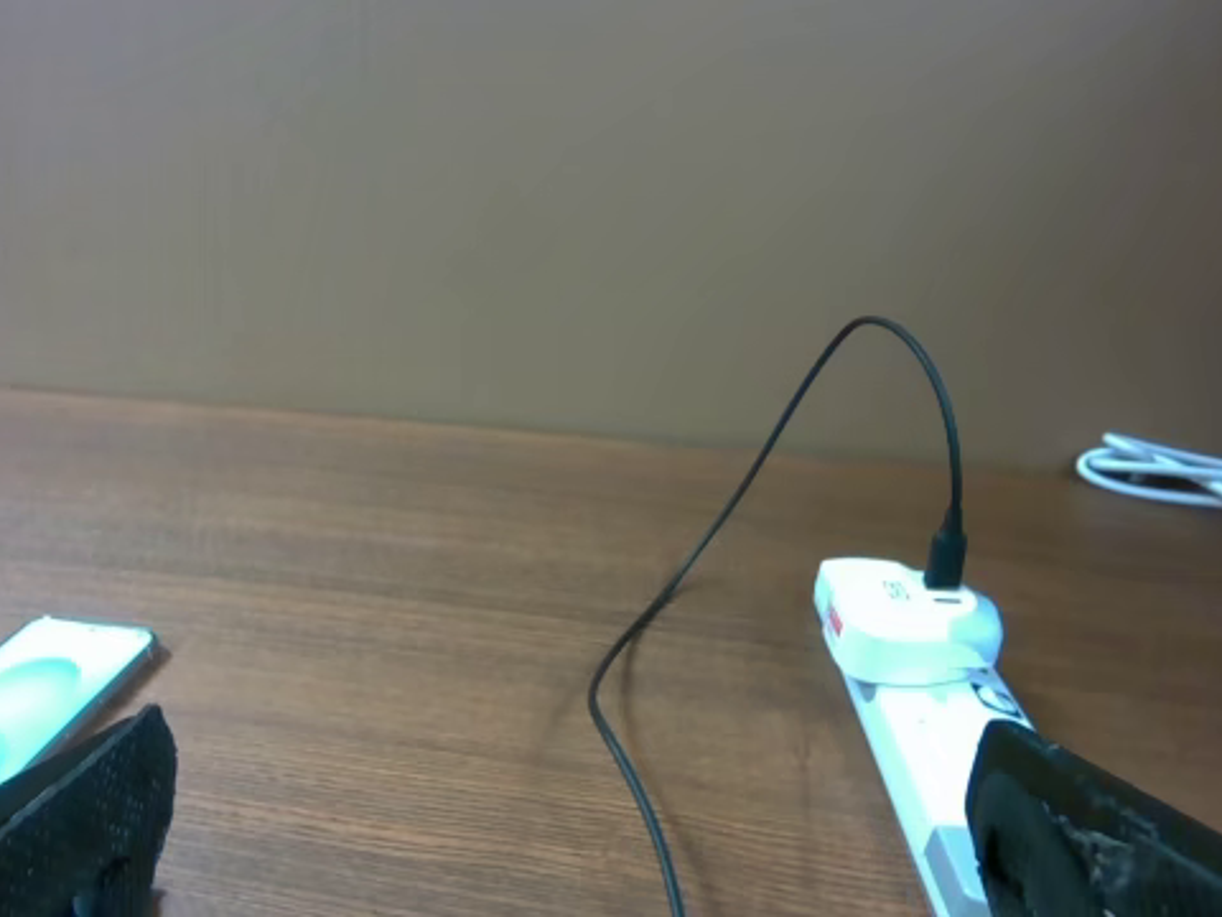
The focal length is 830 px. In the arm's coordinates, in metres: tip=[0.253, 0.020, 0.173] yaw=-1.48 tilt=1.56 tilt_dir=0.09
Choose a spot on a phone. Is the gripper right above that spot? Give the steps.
Phone: pixel (34, 689)
Where the gripper would land: below the image
Error right in the image ≈ -0.227 m
Error up in the image ≈ 0.204 m
Image right, in the arm's axes = (cos(yaw), sin(yaw)) = (cos(-1.48), sin(-1.48)) = (0.091, -0.996)
Image up, in the arm's axes = (-sin(yaw), cos(yaw)) = (0.996, 0.091)
Move = error right × image right + error up × image up = -0.227 × (0.091, -0.996) + 0.204 × (0.996, 0.091) = (0.183, 0.245) m
Goal = tip + move = (0.253, 0.020) + (0.183, 0.245) = (0.436, 0.265) m
Length of the move = √(0.183² + 0.245²) = 0.306 m
Lined up (within 0.02 m)? 0.306 ≥ 0.02, so no
